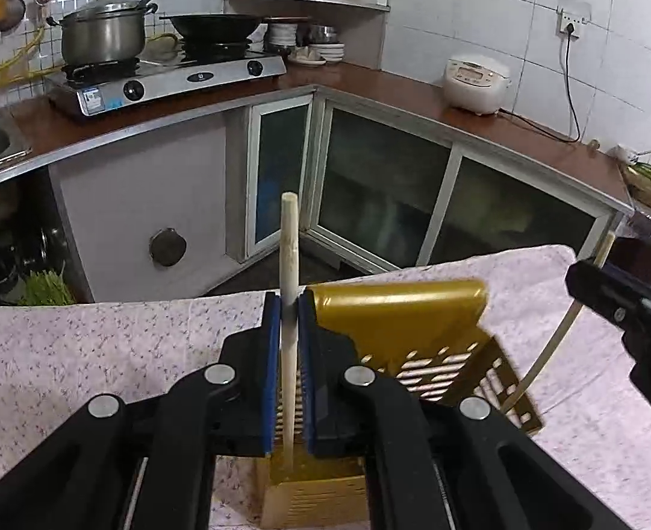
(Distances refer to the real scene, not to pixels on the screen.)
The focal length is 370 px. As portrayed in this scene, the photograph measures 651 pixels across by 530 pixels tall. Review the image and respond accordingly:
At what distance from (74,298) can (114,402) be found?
1.058 m

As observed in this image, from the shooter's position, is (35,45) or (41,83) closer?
(35,45)

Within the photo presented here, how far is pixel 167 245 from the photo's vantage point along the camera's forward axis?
1.079m

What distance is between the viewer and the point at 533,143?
40.76 inches

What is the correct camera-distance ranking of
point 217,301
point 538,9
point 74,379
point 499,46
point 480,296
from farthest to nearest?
point 499,46
point 538,9
point 217,301
point 74,379
point 480,296

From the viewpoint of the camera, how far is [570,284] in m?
0.152

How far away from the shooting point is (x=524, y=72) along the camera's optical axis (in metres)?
1.225

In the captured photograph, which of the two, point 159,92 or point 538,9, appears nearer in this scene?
point 159,92

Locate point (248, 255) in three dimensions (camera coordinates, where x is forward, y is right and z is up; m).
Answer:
(1.375, -0.287, 0.034)

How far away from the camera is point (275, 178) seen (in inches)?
50.49

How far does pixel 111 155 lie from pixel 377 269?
1.016 meters

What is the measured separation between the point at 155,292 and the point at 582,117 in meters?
1.755

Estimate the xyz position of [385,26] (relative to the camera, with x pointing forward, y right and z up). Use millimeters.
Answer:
(1457, 306, 1087)

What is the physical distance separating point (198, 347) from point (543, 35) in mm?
1589

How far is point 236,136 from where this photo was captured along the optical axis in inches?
42.08

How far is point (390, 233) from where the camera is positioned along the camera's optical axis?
1.369 metres

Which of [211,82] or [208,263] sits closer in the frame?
[211,82]

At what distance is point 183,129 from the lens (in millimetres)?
917

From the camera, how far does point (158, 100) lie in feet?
2.817

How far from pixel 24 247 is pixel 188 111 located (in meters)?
0.746

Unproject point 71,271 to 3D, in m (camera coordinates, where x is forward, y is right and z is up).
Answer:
(0.812, -0.656, -0.039)

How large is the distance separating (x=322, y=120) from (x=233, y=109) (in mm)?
361

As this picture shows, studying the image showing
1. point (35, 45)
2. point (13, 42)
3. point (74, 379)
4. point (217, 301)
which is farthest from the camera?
point (35, 45)
